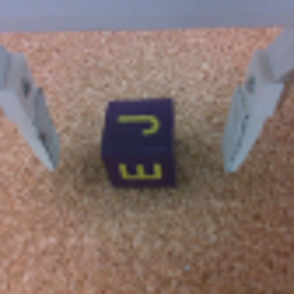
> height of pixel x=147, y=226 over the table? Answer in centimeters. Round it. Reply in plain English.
Measured up from the table, pixel x=147, y=226 is at 0 centimetres.
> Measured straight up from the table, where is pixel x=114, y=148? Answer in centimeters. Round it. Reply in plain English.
Relative to the table, the height of pixel x=114, y=148 is 3 centimetres.
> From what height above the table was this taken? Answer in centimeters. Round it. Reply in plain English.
The lens's height over the table is 18 centimetres.
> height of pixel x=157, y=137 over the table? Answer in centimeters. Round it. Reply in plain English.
Pixel x=157, y=137 is 4 centimetres above the table.
